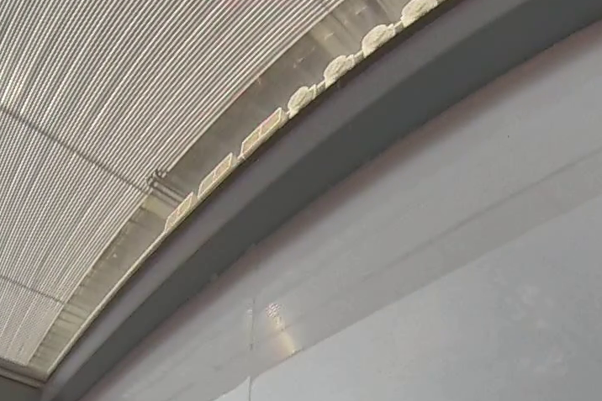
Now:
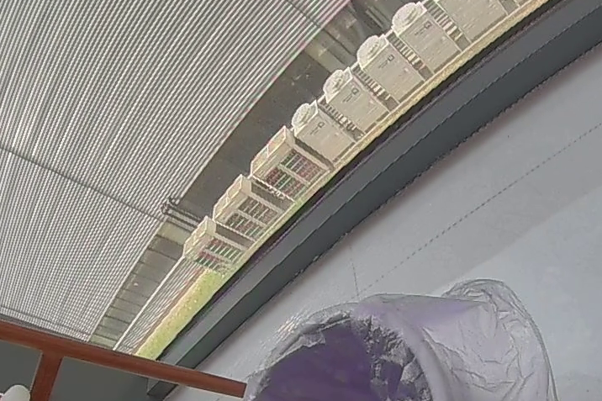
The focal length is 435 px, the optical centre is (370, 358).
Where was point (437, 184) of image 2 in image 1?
[388, 178]
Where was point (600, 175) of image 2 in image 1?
out of view
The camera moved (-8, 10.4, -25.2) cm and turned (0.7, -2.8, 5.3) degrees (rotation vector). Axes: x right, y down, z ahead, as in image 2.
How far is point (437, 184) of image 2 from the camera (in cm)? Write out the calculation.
In image 1: (388, 178)
Lens distortion: too large to triangulate
Estimated depth ≈ 61.0 cm
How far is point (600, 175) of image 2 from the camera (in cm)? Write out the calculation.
In image 1: out of view, so can't triangulate
Estimated depth ≈ 42.8 cm
